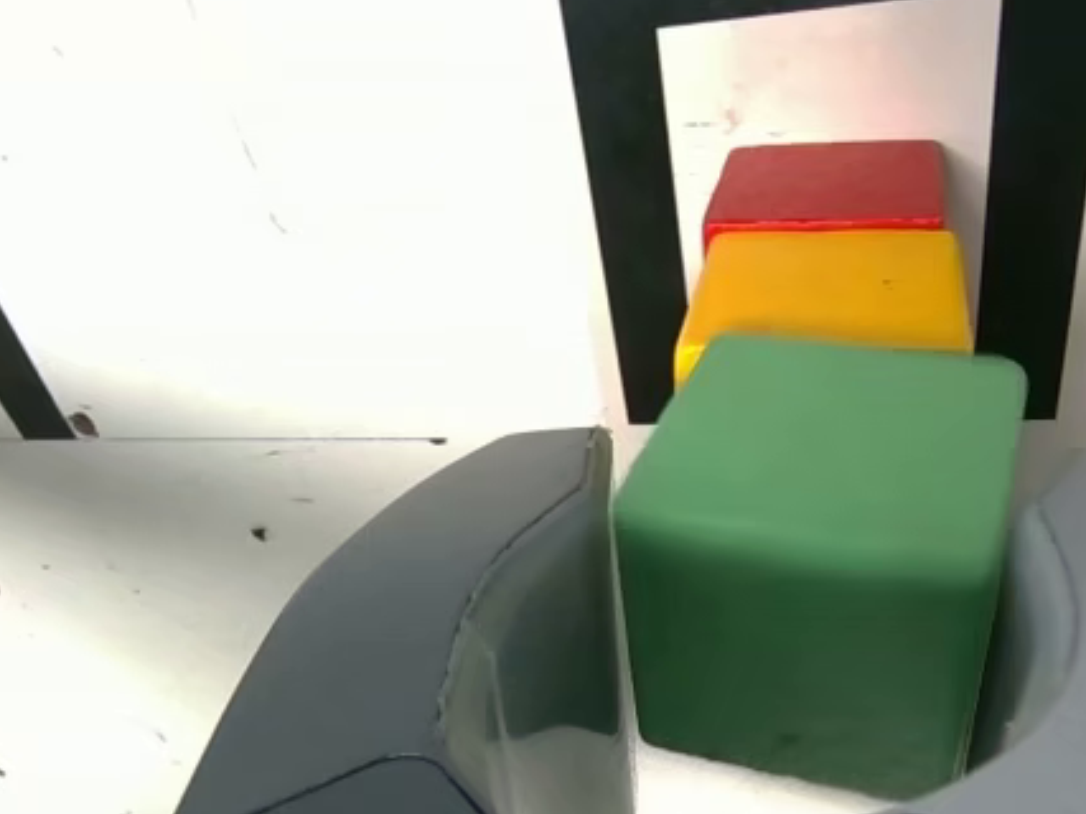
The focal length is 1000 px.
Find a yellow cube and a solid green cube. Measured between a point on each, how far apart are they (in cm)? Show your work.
Yellow cube: at (881, 288), depth ≈ 14.6 cm
Solid green cube: at (815, 504), depth ≈ 10.0 cm
Gap across the image ≈ 3.8 cm
Depth gap = 14.6 - 10.0 = 4.6 cm
Straight-line distance = √(gap across the image² + depth gap²) = √(3.8² + 4.6²) = 6.0 cm
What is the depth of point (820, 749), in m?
0.109
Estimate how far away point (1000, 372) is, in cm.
11.3
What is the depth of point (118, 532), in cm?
31.5
